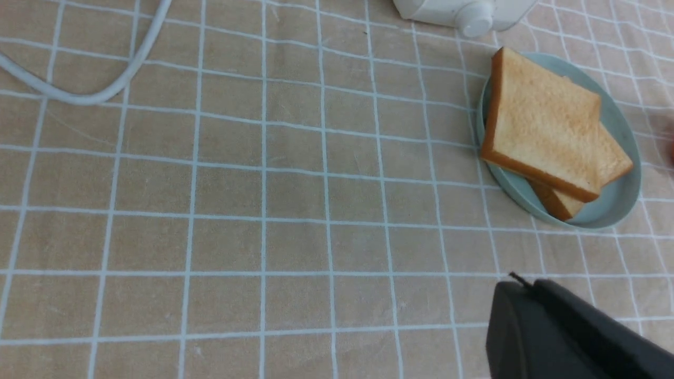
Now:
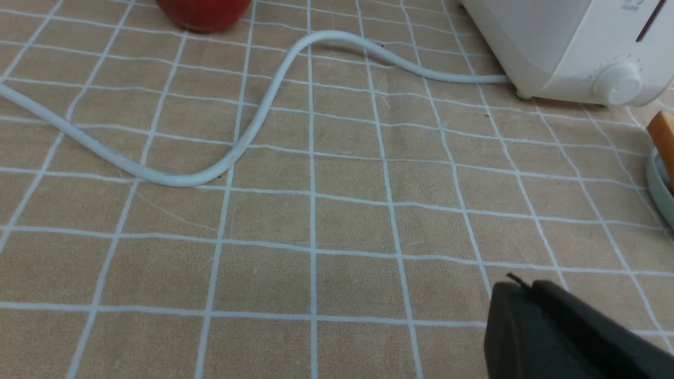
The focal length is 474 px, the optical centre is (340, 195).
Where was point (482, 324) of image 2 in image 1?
[315, 220]
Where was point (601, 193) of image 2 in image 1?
[436, 116]
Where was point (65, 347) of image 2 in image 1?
[7, 237]
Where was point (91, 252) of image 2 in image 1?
[15, 164]
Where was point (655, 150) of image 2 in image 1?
[488, 80]
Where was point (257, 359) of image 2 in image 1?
[148, 245]
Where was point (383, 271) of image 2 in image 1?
[249, 180]
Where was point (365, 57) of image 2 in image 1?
out of view
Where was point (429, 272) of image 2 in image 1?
[284, 181]
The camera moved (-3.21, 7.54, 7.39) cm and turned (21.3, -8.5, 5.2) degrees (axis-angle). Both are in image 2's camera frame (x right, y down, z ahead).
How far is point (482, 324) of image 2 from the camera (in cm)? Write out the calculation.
Same point in image 1: (315, 220)
Lens distortion: small
Without the rotation = (315, 220) rotated by (-21.3, 8.5, -5.2) degrees = (399, 409)
Parallax in y = 409 − 324 = 85 px
Pixels from centre = 409 − 195 = 214 px
Depth = (focal length × move down − pixels from centre × move ahead) ÷ parallax = (474 × 7.54 − 214 × 7.39) ÷ 85 = (3573.96 − 1581.46) ÷ 85 = 1992.5 ÷ 85 = 23.4 cm
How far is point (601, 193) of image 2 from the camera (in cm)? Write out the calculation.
Same point in image 1: (436, 116)
Lens distortion: small
Without the rotation = (436, 116) rotated by (-21.3, 8.5, -5.2) degrees = (514, 283)
Parallax in y = 283 − 193 = 90 px
Pixels from centre = 283 − 195 = 88 px
Depth = (focal length × move down − pixels from centre × move ahead) ÷ parallax = (474 × 7.54 − 88 × 7.39) ÷ 90 = (3573.96 − 650.32) ÷ 90 = 2923.64 ÷ 90 = 32.5 cm
